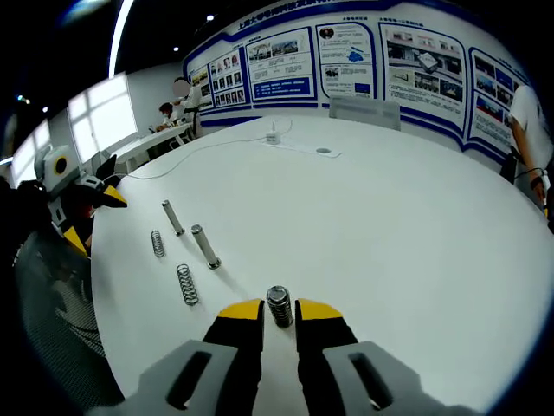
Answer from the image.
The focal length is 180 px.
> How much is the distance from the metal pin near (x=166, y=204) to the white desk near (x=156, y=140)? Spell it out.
two hundred twelve centimetres
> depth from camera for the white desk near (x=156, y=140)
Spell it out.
one hundred sixty-six centimetres
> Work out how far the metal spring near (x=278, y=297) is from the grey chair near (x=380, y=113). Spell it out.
one hundred ten centimetres
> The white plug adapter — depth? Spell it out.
fifty-two centimetres
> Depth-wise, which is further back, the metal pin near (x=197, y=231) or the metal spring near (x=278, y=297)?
the metal pin
